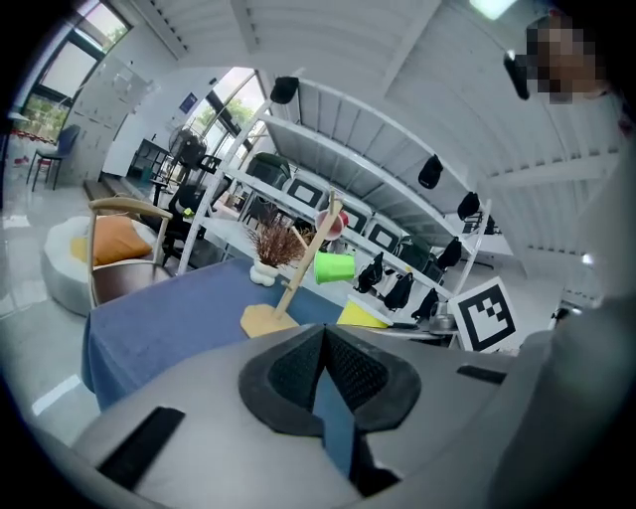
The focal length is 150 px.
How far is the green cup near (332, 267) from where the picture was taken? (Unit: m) About 0.291 m.
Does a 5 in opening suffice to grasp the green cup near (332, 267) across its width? Yes.
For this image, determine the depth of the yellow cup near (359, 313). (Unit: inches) About 6.7 in.
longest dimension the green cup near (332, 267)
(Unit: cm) About 7.8 cm.
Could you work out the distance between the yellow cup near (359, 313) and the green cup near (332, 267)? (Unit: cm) About 13.0 cm.
